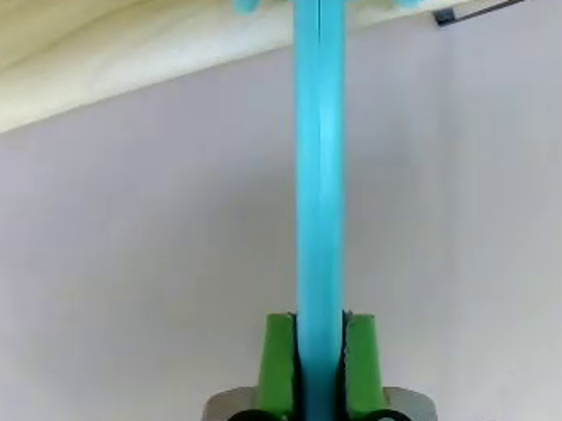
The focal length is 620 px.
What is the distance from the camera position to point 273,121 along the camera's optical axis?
0.346 m

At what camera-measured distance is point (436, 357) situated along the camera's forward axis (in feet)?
1.215

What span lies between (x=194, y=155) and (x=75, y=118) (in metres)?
0.078

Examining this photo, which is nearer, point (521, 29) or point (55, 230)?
point (521, 29)

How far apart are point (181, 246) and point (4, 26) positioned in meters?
0.203

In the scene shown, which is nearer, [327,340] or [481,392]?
[327,340]

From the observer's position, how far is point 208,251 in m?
0.367

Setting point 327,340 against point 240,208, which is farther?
point 240,208

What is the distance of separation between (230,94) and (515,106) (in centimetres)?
16.2

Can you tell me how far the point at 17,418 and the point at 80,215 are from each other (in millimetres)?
172

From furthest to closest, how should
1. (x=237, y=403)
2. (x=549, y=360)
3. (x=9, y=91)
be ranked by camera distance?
(x=549, y=360) > (x=9, y=91) > (x=237, y=403)

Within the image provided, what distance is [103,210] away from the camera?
36.8cm

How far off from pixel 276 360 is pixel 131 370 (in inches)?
11.42

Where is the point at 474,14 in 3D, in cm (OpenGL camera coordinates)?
(10.7, 10.8, -32.0)

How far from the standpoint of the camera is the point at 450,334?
0.366m

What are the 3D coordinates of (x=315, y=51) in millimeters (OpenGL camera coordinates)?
(7, 31, -119)

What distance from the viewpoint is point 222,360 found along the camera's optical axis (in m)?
0.384

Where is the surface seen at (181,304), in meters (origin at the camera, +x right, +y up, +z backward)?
(-0.062, -0.058, -0.377)

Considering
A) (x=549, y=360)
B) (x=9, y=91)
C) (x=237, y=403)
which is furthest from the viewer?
(x=549, y=360)

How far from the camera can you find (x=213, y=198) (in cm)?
35.9

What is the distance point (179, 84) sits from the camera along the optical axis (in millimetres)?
346

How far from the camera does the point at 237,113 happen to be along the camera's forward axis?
34.7 cm

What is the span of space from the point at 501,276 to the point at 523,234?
0.095 feet
